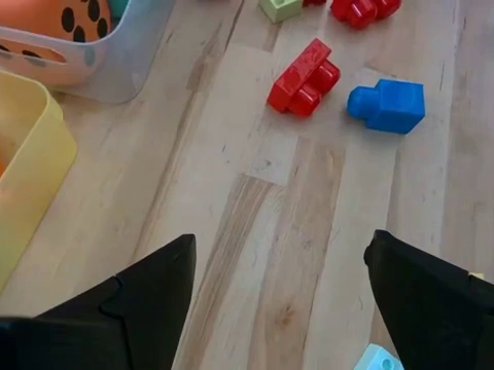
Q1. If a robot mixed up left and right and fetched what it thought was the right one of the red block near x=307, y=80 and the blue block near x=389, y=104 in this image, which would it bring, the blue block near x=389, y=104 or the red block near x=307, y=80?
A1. The red block.

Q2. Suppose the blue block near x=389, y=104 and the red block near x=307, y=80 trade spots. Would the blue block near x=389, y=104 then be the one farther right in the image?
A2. No.

